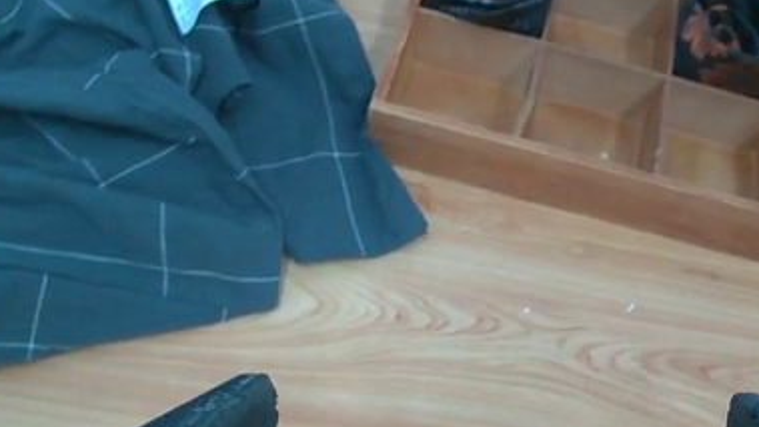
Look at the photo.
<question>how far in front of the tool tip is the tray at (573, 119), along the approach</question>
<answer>about 0.357 m</answer>
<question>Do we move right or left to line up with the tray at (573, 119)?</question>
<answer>right</answer>
